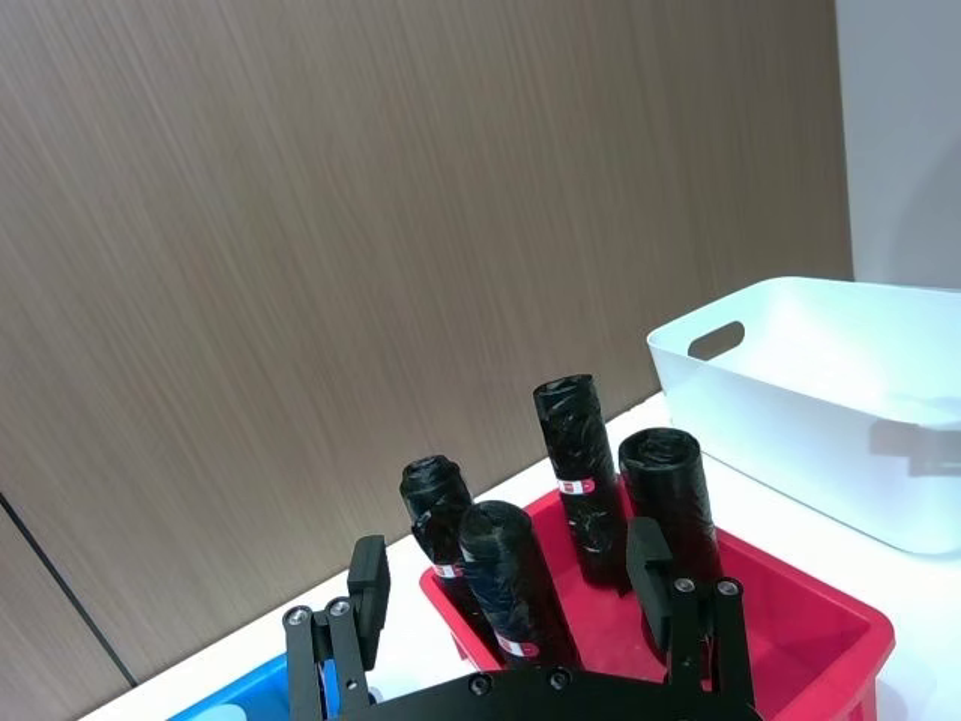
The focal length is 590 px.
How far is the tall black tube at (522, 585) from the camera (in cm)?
31.9
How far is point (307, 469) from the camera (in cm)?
55.6
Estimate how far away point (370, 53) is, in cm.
51.2
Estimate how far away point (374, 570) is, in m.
0.174
